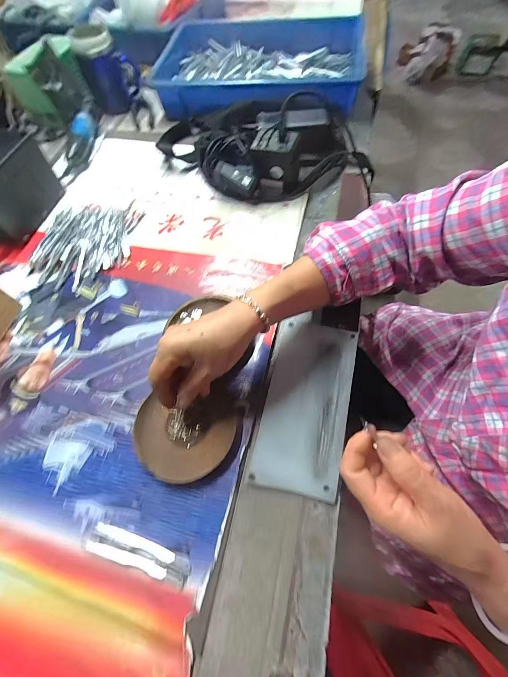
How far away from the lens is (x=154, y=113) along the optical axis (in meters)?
0.623

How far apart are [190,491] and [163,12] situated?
100.1 cm

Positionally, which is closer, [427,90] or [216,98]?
[216,98]

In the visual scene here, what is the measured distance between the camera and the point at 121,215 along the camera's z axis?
1.618ft

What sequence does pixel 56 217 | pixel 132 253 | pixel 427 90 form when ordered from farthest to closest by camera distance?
pixel 427 90 > pixel 56 217 > pixel 132 253

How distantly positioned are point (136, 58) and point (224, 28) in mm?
261

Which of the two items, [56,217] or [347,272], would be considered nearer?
[347,272]

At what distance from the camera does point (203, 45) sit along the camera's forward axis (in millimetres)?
655

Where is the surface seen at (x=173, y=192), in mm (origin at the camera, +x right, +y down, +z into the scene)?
(-149, -269, 525)

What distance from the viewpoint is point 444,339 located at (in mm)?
425

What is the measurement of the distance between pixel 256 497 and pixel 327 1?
1479 mm

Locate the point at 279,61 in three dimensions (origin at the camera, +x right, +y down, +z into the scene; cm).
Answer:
(5.8, -63.6, 65.5)

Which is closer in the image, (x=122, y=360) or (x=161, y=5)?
(x=122, y=360)

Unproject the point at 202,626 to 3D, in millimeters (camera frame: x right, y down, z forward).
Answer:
(-47, 260, 257)

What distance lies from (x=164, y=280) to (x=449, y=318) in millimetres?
448

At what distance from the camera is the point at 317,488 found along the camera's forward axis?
0.293 meters

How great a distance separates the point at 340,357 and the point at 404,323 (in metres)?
0.168

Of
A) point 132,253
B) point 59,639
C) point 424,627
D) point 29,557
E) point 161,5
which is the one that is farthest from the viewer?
point 161,5

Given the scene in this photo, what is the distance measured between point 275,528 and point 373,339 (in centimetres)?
29.5

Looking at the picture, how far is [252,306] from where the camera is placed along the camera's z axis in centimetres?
27.6

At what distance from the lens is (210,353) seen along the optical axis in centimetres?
26.6

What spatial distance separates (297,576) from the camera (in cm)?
27.0

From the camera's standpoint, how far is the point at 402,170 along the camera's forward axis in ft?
4.794
